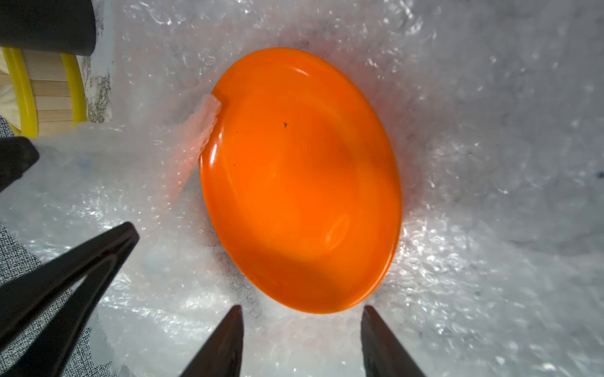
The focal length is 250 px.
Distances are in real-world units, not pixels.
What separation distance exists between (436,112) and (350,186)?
51 millimetres

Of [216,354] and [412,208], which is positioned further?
[412,208]

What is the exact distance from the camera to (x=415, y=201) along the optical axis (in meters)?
0.127

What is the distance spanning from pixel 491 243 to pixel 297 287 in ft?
0.339

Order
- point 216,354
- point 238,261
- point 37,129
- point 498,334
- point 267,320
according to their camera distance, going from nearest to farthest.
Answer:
point 216,354 → point 498,334 → point 238,261 → point 267,320 → point 37,129

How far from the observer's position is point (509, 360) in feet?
0.391

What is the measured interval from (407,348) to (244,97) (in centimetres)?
16.8

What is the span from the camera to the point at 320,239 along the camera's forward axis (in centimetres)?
14.2

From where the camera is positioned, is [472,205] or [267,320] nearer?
[472,205]

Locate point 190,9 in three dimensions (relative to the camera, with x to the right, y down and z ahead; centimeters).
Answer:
(-8.8, -13.1, 19.1)

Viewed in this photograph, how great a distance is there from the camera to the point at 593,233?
92 millimetres

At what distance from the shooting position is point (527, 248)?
0.343 feet

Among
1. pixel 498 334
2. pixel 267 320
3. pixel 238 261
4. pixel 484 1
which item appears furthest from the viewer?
pixel 267 320

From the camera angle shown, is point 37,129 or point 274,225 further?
point 37,129

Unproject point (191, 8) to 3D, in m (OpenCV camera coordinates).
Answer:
(-0.086, -0.131, 0.190)

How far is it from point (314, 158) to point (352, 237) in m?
0.044

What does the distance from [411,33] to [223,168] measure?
0.412 ft

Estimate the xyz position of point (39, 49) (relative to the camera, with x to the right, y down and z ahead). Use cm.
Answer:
(-29.0, -14.4, 27.0)

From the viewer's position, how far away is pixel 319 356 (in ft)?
0.644

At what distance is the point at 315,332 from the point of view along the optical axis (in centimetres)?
19.2

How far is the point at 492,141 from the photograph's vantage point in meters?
0.103

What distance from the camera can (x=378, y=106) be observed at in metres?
0.126

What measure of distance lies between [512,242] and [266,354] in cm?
22.0
